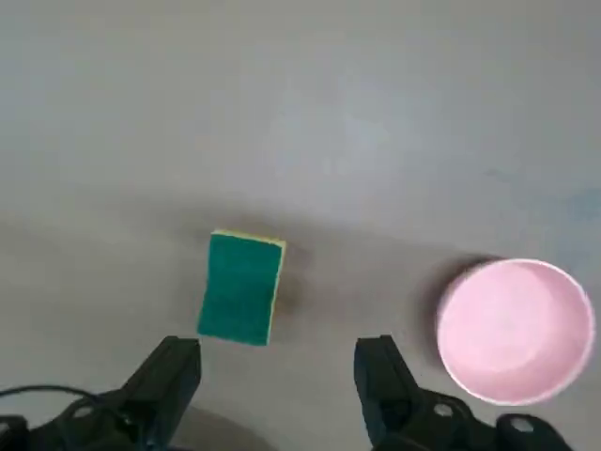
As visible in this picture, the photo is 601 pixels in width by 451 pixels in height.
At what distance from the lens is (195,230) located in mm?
361

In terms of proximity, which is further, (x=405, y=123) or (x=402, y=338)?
(x=402, y=338)

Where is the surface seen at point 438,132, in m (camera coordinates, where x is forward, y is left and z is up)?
(0.347, -0.129, 0.093)

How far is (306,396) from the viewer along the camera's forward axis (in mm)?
385

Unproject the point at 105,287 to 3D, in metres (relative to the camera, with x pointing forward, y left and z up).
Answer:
(0.370, 0.203, -0.060)

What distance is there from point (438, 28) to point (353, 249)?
22.1 centimetres

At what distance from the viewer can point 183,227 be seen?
1.183 ft

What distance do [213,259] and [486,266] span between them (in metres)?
0.246

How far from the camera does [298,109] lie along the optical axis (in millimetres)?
345

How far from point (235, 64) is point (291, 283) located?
8.57 inches

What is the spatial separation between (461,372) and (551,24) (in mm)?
334

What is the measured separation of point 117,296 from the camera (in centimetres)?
37.1

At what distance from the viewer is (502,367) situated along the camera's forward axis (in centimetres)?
35.4

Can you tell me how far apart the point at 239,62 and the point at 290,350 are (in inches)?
11.39

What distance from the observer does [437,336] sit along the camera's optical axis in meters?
0.321

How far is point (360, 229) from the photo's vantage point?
0.360m

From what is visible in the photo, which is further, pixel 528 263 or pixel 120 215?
pixel 120 215

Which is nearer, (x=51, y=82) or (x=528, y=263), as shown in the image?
(x=528, y=263)

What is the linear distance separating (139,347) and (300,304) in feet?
0.576

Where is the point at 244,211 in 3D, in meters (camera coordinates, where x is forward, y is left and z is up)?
(0.358, 0.058, 0.017)

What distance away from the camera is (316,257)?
14.34 inches
